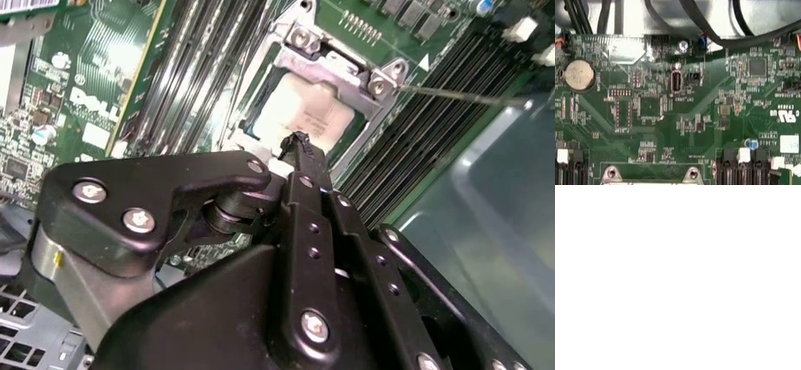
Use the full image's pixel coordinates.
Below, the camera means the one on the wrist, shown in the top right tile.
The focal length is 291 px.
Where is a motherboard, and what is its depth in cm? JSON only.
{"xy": [647, 109], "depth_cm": 20.2}
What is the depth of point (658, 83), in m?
0.203
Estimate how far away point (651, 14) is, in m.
0.218
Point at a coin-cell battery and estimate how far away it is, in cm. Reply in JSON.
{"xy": [580, 74], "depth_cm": 19.7}
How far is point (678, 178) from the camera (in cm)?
20.1
